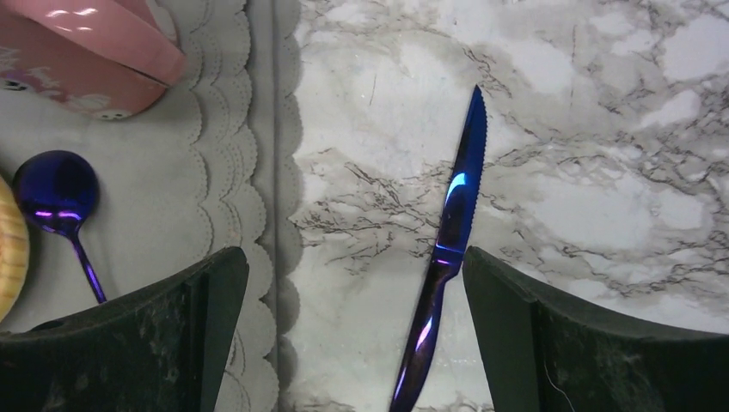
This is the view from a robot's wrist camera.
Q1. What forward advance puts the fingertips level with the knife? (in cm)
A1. 7.3

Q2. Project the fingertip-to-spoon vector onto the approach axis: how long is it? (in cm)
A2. 7.0

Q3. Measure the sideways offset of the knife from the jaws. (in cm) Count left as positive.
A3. -6.4

